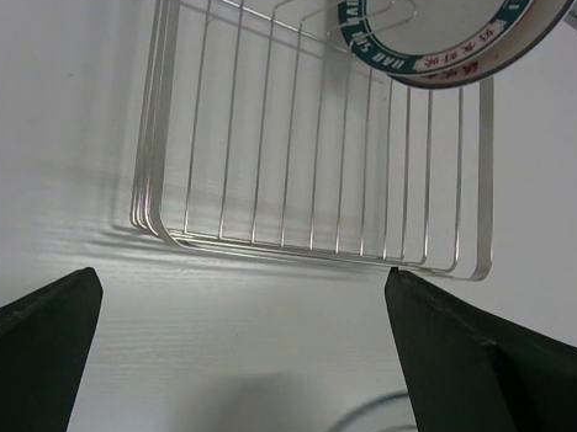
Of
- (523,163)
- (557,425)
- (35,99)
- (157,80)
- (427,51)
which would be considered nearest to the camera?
(557,425)

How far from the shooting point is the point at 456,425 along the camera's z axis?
0.322 ft

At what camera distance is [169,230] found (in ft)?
1.206

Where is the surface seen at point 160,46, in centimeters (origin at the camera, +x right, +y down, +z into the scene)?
(-10.1, -13.4, 37.5)

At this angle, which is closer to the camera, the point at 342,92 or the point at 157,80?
the point at 157,80

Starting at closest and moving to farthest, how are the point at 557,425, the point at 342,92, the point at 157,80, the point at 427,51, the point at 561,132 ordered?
the point at 557,425 < the point at 157,80 < the point at 427,51 < the point at 342,92 < the point at 561,132

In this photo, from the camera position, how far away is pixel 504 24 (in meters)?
0.399

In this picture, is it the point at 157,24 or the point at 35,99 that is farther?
the point at 157,24

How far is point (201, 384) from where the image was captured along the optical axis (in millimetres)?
373

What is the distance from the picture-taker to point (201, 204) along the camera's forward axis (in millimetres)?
386

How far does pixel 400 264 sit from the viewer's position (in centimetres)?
50.3

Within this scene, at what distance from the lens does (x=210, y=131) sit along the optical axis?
39.5 centimetres

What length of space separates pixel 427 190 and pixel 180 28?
0.316 meters

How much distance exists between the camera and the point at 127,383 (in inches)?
13.40

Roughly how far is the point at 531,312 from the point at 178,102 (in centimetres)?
54.1

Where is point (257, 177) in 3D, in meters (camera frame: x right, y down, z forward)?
(-0.028, -0.033, 0.417)

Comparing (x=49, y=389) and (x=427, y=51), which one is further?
(x=427, y=51)

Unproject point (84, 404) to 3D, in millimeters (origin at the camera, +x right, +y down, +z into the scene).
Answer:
(-140, 130, 322)

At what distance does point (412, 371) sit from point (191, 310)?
0.272 metres

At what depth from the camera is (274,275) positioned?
0.422 meters

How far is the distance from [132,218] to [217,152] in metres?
0.091

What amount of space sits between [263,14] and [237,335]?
11.20 inches

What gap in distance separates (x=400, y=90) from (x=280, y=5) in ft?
0.549
